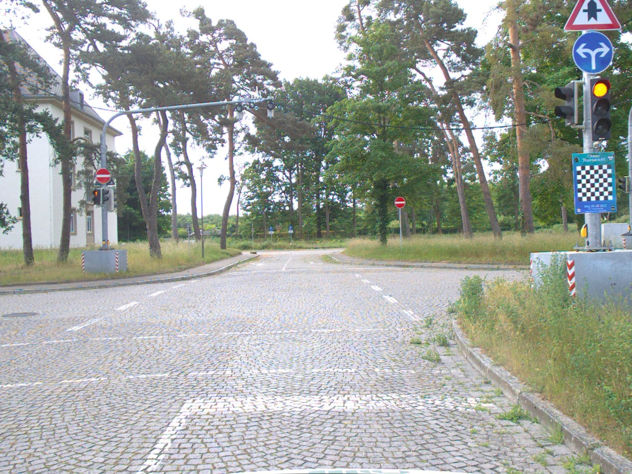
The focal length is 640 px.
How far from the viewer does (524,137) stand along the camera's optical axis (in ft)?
97.5

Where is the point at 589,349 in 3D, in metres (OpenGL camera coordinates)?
(2.49, -0.97, -5.76)

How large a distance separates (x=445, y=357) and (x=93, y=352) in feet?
16.2

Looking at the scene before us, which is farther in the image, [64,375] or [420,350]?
[420,350]

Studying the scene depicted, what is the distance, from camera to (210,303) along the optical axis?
591 inches

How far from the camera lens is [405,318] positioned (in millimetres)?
11639

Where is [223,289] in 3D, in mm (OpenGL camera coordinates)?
(-2713, -1474, -18743)

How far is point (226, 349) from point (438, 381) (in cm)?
310

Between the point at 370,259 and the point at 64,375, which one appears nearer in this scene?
the point at 64,375

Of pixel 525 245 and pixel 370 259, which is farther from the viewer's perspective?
pixel 370 259

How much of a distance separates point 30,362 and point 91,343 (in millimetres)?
1271

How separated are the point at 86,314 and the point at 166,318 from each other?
2.44m

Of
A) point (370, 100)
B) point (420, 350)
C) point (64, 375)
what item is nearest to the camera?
point (64, 375)

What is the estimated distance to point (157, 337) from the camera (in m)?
10.2

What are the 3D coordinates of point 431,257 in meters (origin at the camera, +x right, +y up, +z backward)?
(5.87, -1.01, -32.37)

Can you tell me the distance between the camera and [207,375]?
288 inches

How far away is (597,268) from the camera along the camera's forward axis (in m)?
8.69

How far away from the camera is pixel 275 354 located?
27.8 feet

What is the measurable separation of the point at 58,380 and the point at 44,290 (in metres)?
15.2

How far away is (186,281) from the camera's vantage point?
76.9 ft

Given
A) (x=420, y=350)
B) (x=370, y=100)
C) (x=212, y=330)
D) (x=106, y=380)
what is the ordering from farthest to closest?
(x=370, y=100) → (x=212, y=330) → (x=420, y=350) → (x=106, y=380)

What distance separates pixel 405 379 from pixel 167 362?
9.70 feet

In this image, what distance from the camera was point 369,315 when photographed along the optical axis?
39.5 feet
